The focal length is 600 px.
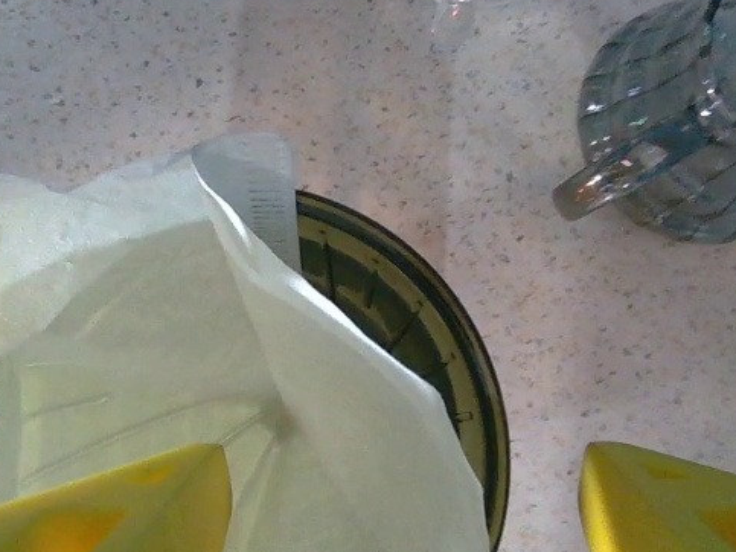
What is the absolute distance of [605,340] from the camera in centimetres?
27.2

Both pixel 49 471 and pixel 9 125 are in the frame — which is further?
pixel 9 125

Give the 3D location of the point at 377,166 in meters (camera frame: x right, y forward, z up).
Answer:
(0.005, 0.281, 0.052)

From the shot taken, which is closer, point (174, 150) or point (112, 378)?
point (112, 378)

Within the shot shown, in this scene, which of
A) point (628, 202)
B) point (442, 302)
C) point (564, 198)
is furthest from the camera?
point (628, 202)

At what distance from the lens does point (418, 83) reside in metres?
0.282

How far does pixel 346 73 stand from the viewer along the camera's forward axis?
11.17 inches

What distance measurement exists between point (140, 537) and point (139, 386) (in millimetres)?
70

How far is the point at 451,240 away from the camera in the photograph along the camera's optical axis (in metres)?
0.278

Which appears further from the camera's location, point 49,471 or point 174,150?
point 174,150

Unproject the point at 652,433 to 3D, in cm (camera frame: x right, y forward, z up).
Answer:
(13.1, 27.0, -7.2)

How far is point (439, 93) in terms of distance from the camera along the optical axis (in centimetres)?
28.1

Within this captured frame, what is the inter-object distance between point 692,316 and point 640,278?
0.030 metres

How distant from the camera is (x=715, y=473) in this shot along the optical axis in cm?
7.6

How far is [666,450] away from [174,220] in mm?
253

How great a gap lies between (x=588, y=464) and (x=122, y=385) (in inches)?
3.76

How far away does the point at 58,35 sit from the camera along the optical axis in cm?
29.2

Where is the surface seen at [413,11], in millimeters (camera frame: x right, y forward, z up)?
(22, 283, 128)

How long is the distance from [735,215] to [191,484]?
233mm

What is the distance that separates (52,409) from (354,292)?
0.217 ft

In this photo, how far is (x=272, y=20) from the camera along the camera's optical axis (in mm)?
287

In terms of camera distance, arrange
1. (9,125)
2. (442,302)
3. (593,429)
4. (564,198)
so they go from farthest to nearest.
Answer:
(9,125)
(593,429)
(564,198)
(442,302)

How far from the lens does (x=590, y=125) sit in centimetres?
25.3
